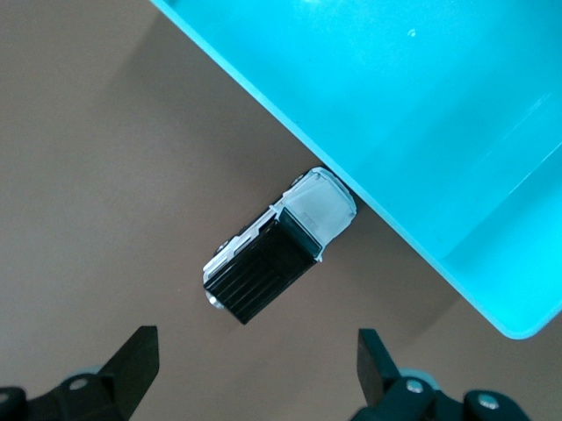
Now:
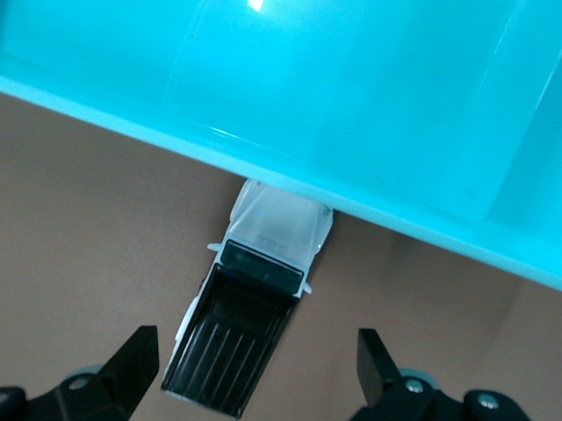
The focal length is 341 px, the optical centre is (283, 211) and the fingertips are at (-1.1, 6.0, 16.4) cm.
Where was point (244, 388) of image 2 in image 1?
[259, 304]
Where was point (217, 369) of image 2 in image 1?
[246, 287]
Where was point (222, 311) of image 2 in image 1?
[266, 251]
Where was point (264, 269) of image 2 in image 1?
[300, 235]
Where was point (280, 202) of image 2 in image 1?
[326, 196]
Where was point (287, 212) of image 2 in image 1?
[328, 205]
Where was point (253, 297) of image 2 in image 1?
[290, 249]
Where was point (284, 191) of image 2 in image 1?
[332, 190]
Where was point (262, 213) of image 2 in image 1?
[312, 199]
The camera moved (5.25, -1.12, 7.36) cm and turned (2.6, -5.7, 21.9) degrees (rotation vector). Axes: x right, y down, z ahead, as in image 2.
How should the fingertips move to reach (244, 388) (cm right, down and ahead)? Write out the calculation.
Same point in image 1: (259, 304)
Lens distortion: small
Corrected for the turn = (259, 304) rotated by (-2.6, 5.7, -21.9) degrees = (332, 317)
Parallax in x = 332 - 244 = 88 px
Pixels from centre = 332 - 283 = 49 px
Depth = (focal length * move right - pixels from centre * move ahead) / parallax = (341 * 5.25 - 49 * 7.36) / 88 = (1790.25 - 360.64) / 88 = 1429.61 / 88 = 16.2 cm
Right of the camera = (x - centre x) * depth / focal length = (244 - 283) * 16.2 / 341 = -1.9 cm
Down from the camera = (y - centre y) * depth / focal length = (388 - 211) * 16.2 / 341 = 8.4 cm
From the fingertips = (right, down, depth) - fingertips = (-1.9, 8.4, 16.2) - (-1.1, 6.0, 16.4) = (-0.8, 2.4, -0.2) cm
Between the fingers? no
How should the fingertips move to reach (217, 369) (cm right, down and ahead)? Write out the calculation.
Same point in image 1: (246, 287)
Lens distortion: small
Corrected for the turn = (246, 287) rotated by (-2.6, 5.7, -21.9) degrees = (313, 305)
Parallax in x = 313 - 217 = 96 px
Pixels from centre = 313 - 283 = 30 px
Depth = (focal length * move right - pixels from centre * move ahead) / parallax = (341 * 5.25 - 30 * 7.36) / 96 = (1790.25 - 220.8) / 96 = 1569.45 / 96 = 16.3 cm
Right of the camera = (x - centre x) * depth / focal length = (217 - 283) * 16.3 / 341 = -3.2 cm
Down from the camera = (y - centre y) * depth / focal length = (369 - 211) * 16.3 / 341 = 7.6 cm
From the fingertips = (right, down, depth) - fingertips = (-3.2, 7.6, 16.3) - (-1.1, 6.0, 16.4) = (-2.1, 1.6, -0.1) cm
Between the fingers? maybe
